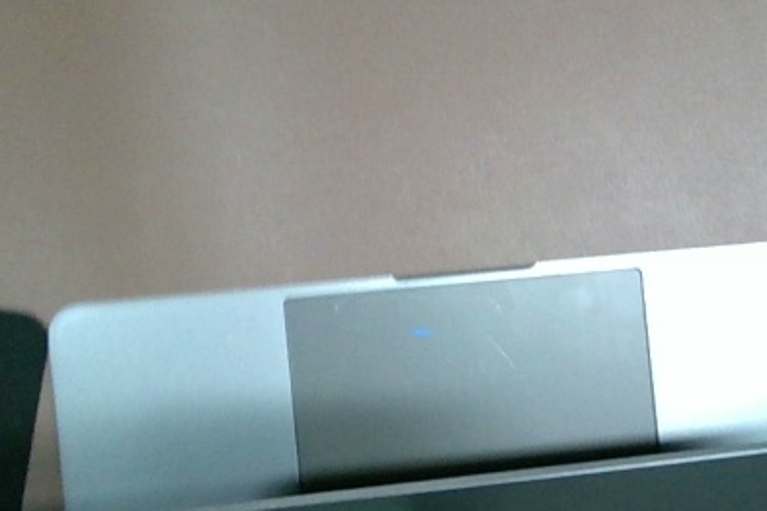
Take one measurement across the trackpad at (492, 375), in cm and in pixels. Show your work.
Physical span ≈ 13.6 cm
Edge pixels: (291, 394), (648, 362)
Span in pixels = √((648 − 291)² + (394 − 362)²) = 358 px
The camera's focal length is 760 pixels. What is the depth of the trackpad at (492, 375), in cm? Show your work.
Depth = focal length × physical span ÷ span in pixels = 760 × 13.6 ÷ 358 = 28.9 cm
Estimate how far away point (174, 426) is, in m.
0.276
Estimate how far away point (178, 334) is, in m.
0.278
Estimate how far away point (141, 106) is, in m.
0.285
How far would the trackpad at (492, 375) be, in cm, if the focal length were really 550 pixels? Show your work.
Depth = focal length × physical span ÷ span in pixels = 550 × 13.6 ÷ 358 = 20.9 cm
